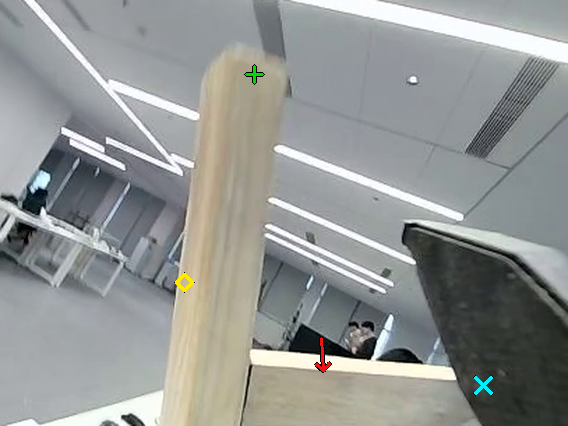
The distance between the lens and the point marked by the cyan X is 8.1 cm.
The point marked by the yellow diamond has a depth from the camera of 14.1 cm.
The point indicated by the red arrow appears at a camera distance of 19.7 cm.
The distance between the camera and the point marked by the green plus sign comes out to 13.1 cm.
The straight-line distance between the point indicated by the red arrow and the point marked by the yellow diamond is 9.0 cm.
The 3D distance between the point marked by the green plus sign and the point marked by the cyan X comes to 9.9 cm.
